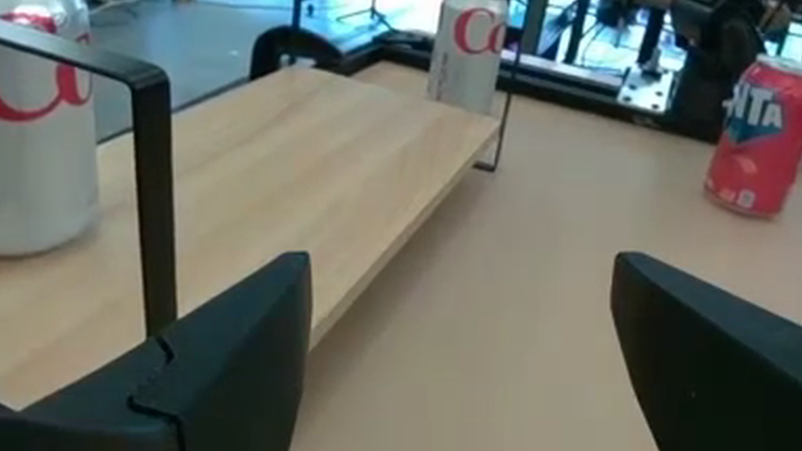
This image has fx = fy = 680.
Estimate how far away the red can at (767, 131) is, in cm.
53.2
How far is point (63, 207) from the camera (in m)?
0.300
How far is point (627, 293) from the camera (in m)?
0.101
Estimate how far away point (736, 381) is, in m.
0.074
